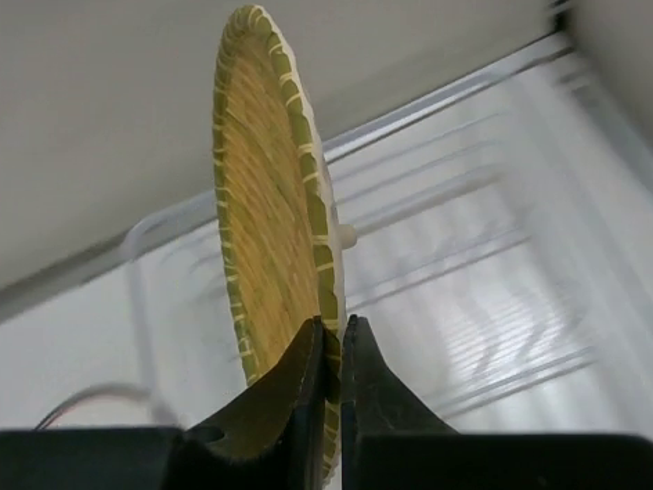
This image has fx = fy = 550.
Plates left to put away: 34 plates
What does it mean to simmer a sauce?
Cook it gently just below boiling

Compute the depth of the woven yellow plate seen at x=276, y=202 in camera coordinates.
Around 20.3 centimeters

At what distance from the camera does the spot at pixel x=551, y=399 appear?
Around 39.3 centimeters

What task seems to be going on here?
Moving a woven plate to or from a rack

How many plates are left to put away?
34 plates

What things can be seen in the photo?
A woven round item, a white rack, black gripper fingers

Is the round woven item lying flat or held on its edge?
Held on its edge

